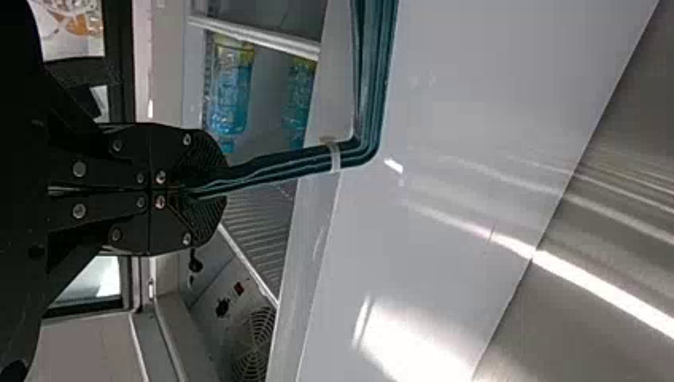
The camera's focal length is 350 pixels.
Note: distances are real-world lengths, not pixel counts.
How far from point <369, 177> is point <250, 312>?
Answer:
0.520 m
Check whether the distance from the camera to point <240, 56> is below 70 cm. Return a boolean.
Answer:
true
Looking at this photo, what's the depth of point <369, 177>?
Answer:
0.226 m
